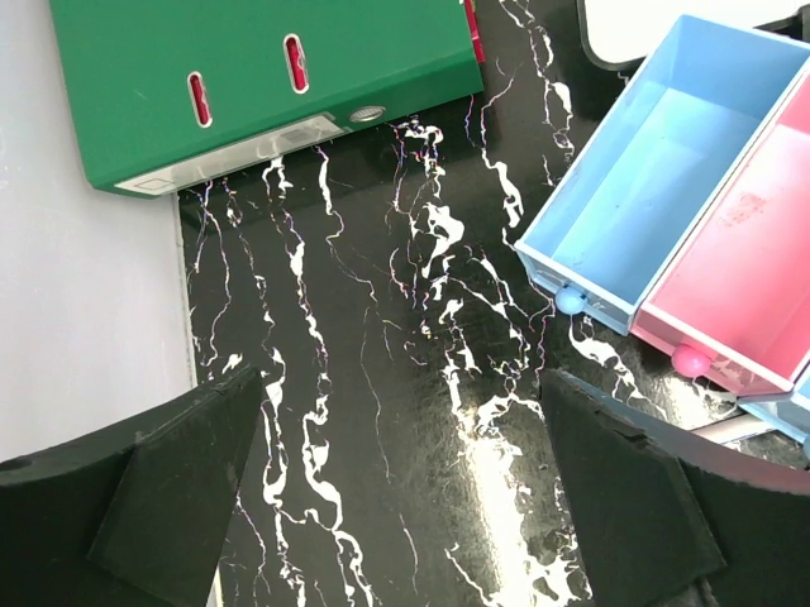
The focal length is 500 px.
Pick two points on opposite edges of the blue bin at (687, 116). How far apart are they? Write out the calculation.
Physical size ~ 18.1 cm
Edge pixels: (559, 307), (744, 29)
Size in the image = sqrt((744 - 559)**2 + (307 - 29)**2) = 334 px
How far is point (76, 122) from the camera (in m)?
0.39
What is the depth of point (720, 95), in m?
0.32
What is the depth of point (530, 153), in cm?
36.5
